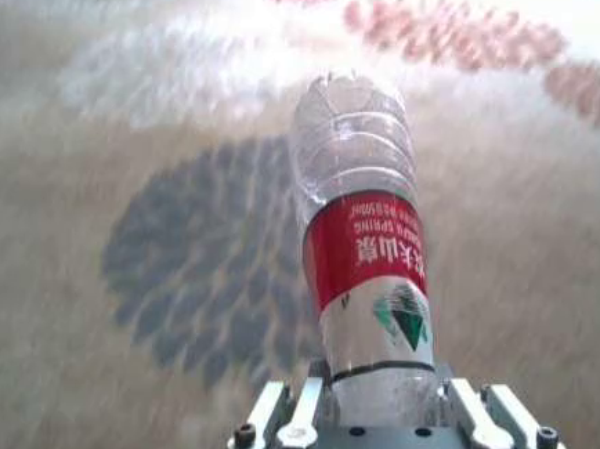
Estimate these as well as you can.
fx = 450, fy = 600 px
how far away is the point at (259,142) from the camera in this shot
Give it in meters. A rough figure will do. Just the number.

0.69

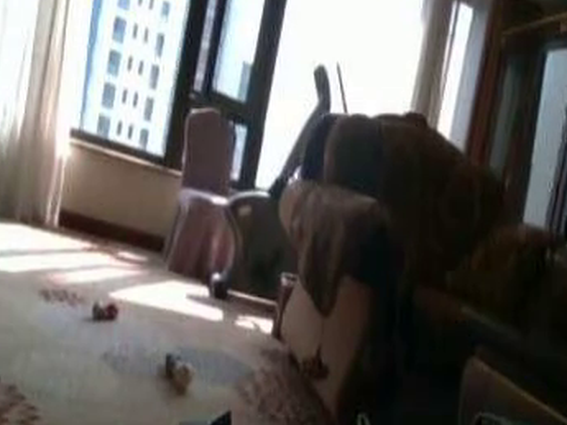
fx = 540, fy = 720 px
how far away is the point at (239,227) from the camera in this shot
Give it in meters. A rough figure will do. Just the number.

3.46

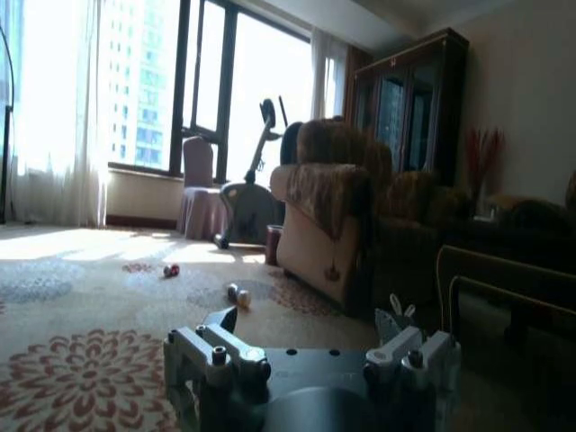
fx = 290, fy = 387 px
how far away is the point at (295,19) from the camera in this shot
Give it in meters. A rough figure will do. Just the number.

4.16

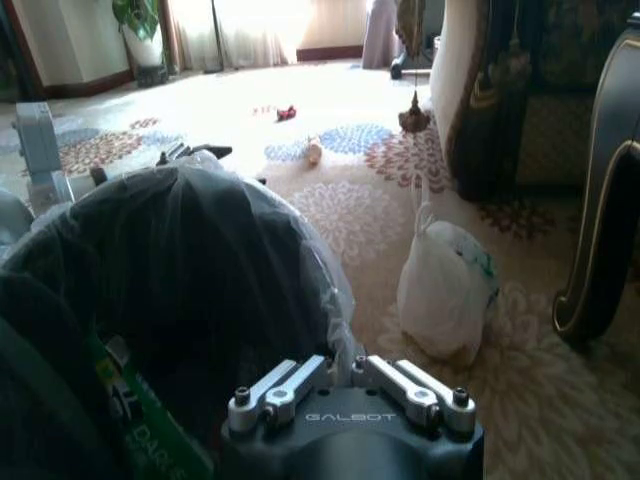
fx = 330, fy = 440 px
how far away is the point at (373,137) from the camera in this shot
Give it in meters. A rough figure will do. Just the number.

1.57

